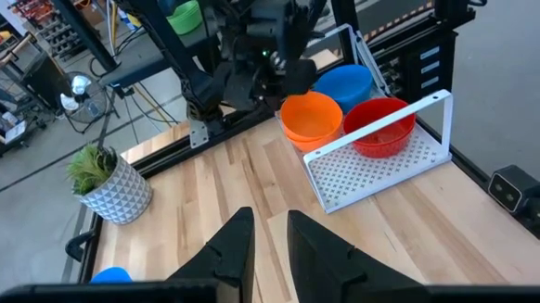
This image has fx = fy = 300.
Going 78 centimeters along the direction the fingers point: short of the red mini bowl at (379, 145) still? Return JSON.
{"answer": false}
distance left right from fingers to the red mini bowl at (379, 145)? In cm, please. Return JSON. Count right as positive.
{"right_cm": 21.0}
